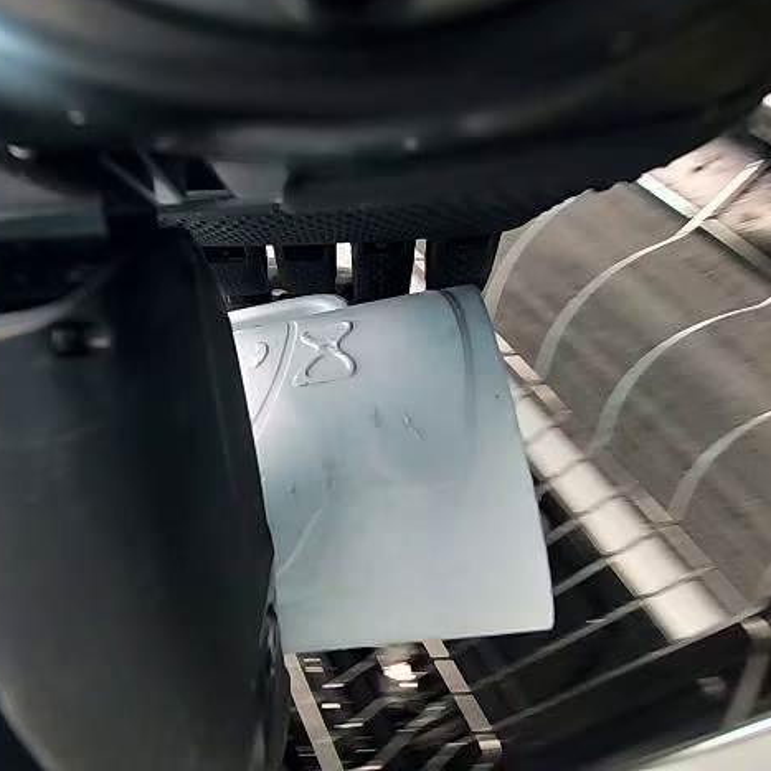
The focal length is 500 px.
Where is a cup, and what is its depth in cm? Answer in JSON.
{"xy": [388, 476], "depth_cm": 9.2}
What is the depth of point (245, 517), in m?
0.07
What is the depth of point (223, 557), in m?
0.07
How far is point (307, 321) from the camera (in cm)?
10.5
